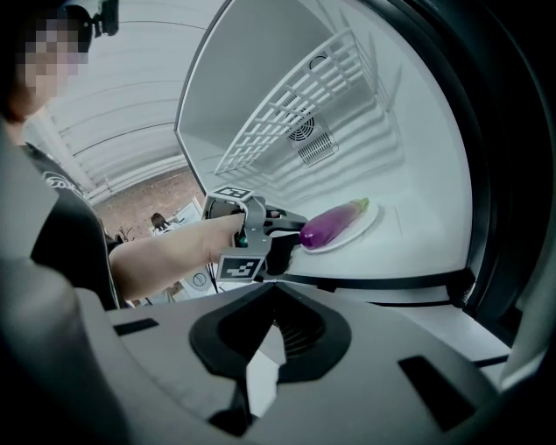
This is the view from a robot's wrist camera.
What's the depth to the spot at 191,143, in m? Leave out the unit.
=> 0.269
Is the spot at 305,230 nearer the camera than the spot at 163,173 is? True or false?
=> True
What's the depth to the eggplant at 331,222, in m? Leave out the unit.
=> 0.211
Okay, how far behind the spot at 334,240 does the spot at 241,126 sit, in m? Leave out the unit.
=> 0.128
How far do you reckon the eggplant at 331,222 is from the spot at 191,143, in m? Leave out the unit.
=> 0.372
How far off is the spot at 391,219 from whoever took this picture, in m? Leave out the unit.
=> 0.190
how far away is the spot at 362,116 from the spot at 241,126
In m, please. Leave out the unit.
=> 0.320
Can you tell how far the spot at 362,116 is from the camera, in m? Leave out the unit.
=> 0.195
